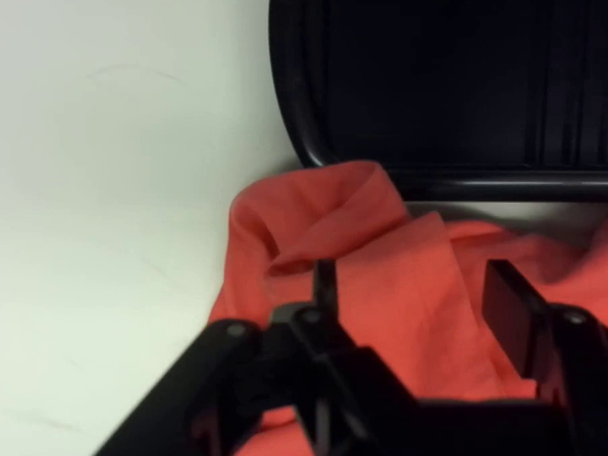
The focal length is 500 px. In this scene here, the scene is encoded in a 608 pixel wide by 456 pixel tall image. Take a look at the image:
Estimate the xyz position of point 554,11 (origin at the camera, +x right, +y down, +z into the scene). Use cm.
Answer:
(11.9, -10.3, 23.3)

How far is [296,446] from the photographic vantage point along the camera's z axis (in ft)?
0.797

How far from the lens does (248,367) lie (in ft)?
0.364

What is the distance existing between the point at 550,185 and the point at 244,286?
15.0cm

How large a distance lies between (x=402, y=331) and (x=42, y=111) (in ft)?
0.696

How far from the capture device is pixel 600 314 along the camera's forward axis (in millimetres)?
225

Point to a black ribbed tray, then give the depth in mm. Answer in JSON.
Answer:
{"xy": [441, 84], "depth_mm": 240}

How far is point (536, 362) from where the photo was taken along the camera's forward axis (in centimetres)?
12.9

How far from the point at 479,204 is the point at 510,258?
3.5 cm

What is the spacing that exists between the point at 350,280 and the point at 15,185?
0.190 m

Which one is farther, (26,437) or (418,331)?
(26,437)

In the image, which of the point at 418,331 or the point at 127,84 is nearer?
the point at 418,331

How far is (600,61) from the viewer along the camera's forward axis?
23.3 centimetres

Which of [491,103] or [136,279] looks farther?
[136,279]

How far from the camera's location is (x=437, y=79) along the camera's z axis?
240 mm

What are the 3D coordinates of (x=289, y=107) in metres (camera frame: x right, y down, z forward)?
(-0.007, -0.055, 0.229)

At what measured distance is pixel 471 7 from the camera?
9.26 inches

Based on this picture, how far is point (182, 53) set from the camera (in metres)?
0.253
